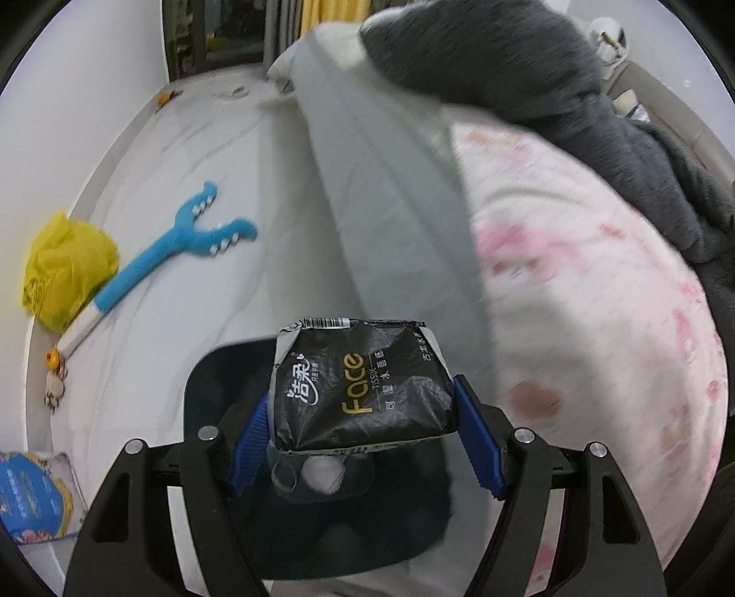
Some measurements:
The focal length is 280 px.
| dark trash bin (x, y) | (220, 385) |
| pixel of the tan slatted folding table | not in this picture |
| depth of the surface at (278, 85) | 36.1 inches |
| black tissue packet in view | true |
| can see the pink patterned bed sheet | true |
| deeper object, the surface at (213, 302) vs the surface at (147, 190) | the surface at (147, 190) |
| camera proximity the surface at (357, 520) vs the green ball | not in view |
